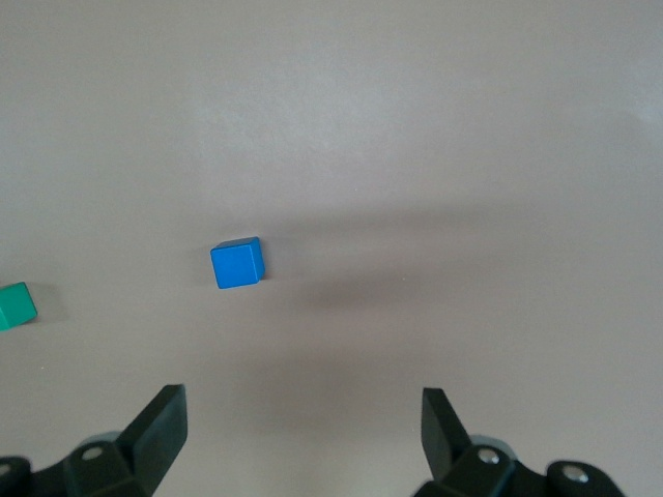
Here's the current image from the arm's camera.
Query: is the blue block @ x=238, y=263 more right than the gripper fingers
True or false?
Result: False
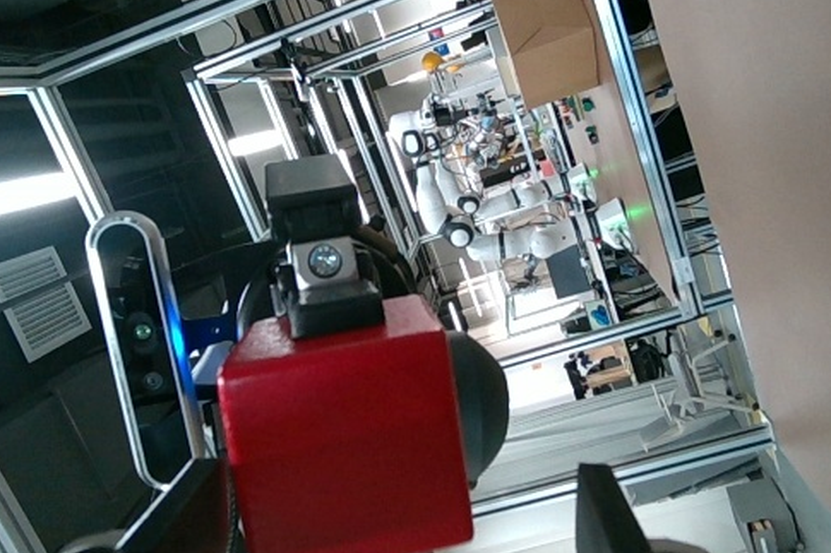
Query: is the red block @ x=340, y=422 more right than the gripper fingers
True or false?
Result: False
